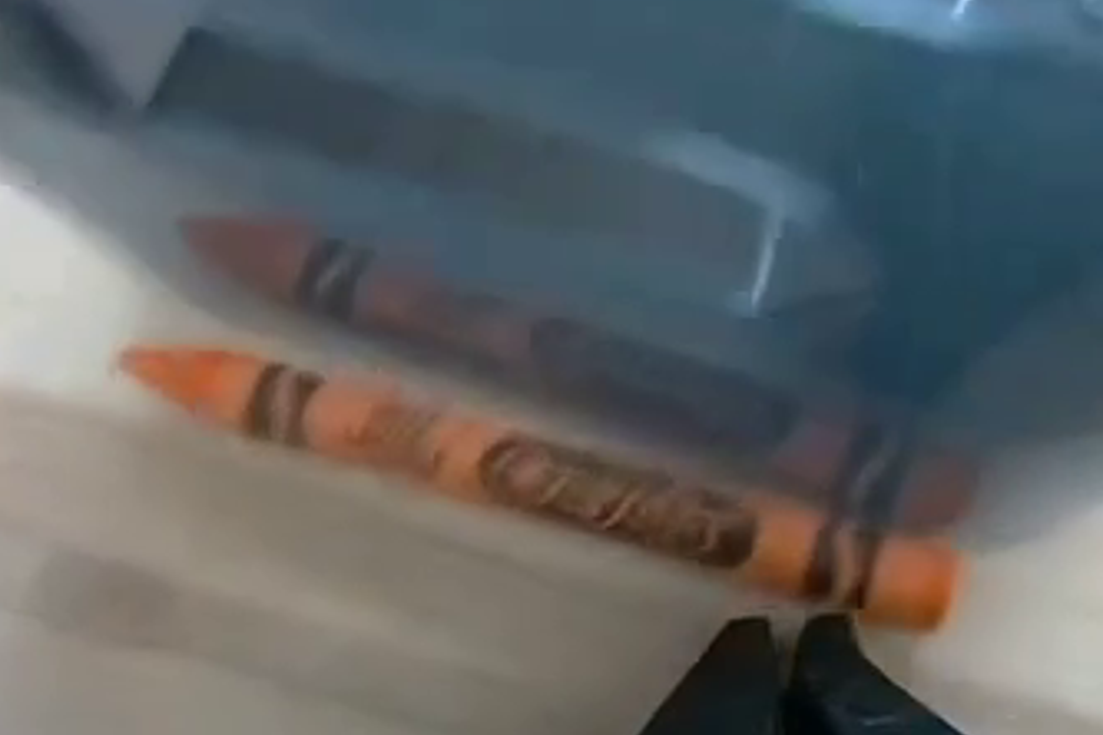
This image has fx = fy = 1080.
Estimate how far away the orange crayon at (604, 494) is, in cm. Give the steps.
Actual size ≈ 9.5 cm
Endpoints: (120, 358), (955, 593)
Size in the image = √((955 − 120)² + (593 − 358)²) = 867 px
Distance = focal length × actual size / size in the image = 1080 × 9.5 / 867 = 11.8 cm
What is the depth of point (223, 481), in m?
0.12
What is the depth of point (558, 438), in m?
0.12
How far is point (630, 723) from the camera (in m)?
0.11
